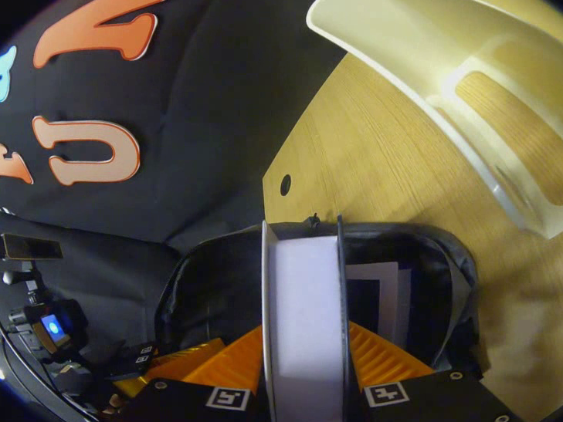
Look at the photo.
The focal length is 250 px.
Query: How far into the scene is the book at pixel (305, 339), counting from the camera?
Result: ~10.4 cm
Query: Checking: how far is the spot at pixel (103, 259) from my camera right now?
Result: ~77.9 cm
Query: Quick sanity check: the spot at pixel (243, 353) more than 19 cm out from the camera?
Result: no
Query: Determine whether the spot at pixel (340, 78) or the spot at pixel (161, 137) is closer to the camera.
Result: the spot at pixel (340, 78)
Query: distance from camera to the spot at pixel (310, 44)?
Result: ~38.1 cm
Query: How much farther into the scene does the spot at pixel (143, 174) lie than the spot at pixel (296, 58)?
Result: ~19.5 cm
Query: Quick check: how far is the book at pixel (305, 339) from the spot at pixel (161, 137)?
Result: ~55.6 cm
